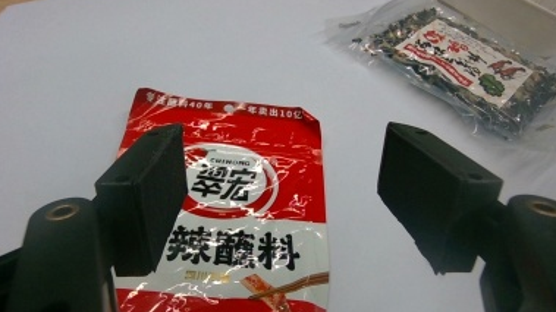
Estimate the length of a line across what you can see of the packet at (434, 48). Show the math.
Physical span ≈ 21.9 cm
Endpoints: (368, 11), (543, 109)
Span in the image = √((543 − 368)² + (109 − 11)²) = 201 px
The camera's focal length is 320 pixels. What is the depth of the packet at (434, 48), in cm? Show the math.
Distance from the camera = focal length × physical span / span in the image = 320 × 21.9 / 201 = 34.9 cm
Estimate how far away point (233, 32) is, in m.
0.354
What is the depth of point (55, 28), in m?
0.330
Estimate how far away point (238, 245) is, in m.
0.208
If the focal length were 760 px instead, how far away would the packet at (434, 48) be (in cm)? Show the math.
Distance from the camera = focal length × physical span / span in the image = 760 × 21.9 / 201 = 82.8 cm
